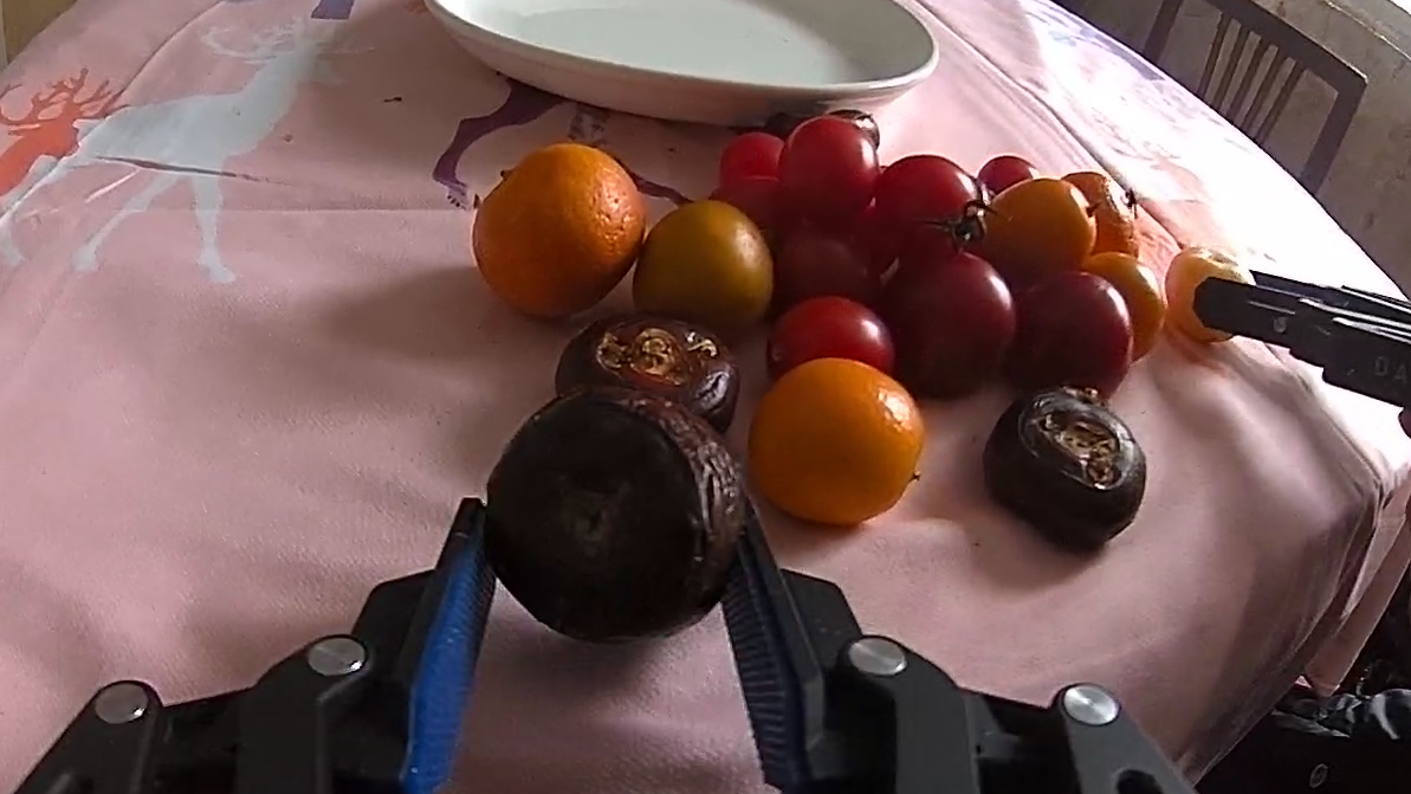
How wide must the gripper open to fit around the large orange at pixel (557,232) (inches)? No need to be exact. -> 2 inches
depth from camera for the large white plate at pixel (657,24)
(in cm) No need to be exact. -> 37 centimeters
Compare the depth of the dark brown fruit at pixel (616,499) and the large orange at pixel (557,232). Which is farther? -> The large orange
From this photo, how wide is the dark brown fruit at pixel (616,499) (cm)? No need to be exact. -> 4 centimeters
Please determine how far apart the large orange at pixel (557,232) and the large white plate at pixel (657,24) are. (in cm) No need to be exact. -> 25 centimeters
